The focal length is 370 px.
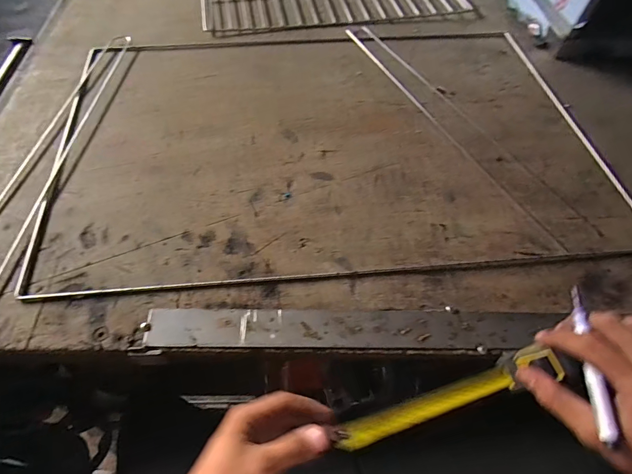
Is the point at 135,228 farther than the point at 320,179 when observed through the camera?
No

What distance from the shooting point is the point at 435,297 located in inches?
19.67

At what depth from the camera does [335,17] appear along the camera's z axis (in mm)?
859

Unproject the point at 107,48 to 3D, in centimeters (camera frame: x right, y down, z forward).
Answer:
(-43.3, -39.2, 74.5)

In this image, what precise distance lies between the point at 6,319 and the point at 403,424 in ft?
1.583

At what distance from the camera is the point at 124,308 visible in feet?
1.493

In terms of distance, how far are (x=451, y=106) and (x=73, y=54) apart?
0.776 m

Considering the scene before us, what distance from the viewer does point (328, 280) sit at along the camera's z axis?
1.638 feet

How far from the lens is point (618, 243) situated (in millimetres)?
561

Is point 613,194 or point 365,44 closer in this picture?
point 613,194

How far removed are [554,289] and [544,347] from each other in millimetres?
199

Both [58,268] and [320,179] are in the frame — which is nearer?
[58,268]

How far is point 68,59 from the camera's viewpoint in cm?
74.4

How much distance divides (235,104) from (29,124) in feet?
1.209

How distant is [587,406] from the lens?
1.034 feet

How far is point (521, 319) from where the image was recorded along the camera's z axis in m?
0.491

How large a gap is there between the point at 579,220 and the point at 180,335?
0.587 metres

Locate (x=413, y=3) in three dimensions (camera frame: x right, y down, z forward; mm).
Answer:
(229, -553, 905)

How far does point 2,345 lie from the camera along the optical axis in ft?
1.385

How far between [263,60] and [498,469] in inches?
29.45

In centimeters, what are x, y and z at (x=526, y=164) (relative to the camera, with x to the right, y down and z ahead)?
(34.7, -12.1, 64.6)

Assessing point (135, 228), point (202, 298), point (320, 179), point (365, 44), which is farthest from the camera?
point (365, 44)

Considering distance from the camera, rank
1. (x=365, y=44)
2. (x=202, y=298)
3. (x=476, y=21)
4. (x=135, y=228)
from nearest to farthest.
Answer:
(x=202, y=298)
(x=135, y=228)
(x=365, y=44)
(x=476, y=21)
